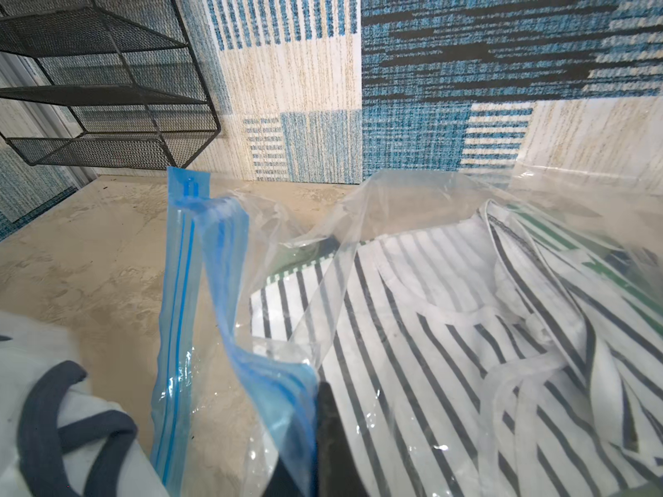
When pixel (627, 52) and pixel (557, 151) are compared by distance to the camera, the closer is pixel (627, 52).
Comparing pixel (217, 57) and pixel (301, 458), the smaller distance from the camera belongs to pixel (301, 458).
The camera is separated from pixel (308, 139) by 45 centimetres.
